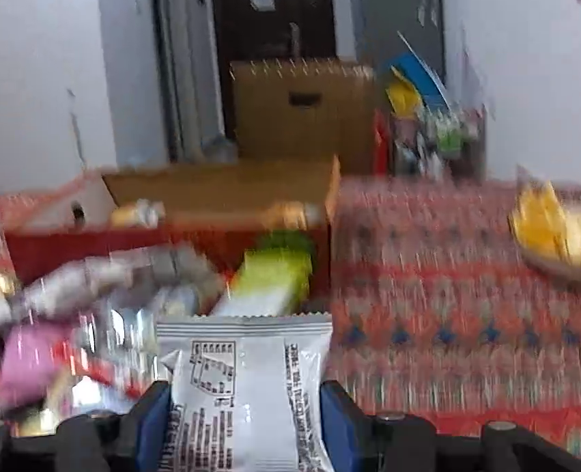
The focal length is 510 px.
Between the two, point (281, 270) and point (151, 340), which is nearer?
point (151, 340)

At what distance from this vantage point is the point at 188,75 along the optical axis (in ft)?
14.006

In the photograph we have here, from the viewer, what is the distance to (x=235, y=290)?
37.6 centimetres

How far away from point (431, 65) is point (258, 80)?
1.998 metres

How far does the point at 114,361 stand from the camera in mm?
310

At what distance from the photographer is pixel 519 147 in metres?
1.565

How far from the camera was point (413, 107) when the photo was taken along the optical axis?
2617mm

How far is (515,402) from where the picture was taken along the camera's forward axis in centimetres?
29.5

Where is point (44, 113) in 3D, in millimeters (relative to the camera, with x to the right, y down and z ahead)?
(-1554, -811, 2922)

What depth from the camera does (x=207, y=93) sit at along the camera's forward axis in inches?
186.64

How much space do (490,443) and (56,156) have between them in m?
3.368

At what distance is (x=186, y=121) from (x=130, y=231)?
4005 millimetres

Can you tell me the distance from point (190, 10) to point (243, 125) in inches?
135.33

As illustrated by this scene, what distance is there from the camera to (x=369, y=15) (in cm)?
293.6

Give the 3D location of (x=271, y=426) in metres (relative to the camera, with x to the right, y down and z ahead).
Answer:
(-0.005, 0.050, 0.127)

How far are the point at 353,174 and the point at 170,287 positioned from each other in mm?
1042

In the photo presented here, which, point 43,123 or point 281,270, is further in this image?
point 43,123

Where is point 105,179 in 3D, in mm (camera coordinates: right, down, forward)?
(-256, -82, 674)

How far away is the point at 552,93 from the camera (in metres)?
1.215

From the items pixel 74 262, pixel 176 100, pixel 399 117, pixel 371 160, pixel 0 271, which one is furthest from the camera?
pixel 176 100

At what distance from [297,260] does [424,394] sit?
0.158 metres

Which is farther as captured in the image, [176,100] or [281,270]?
[176,100]

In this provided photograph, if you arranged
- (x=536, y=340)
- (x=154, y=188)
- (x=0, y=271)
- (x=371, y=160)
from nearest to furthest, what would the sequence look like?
(x=536, y=340), (x=0, y=271), (x=154, y=188), (x=371, y=160)
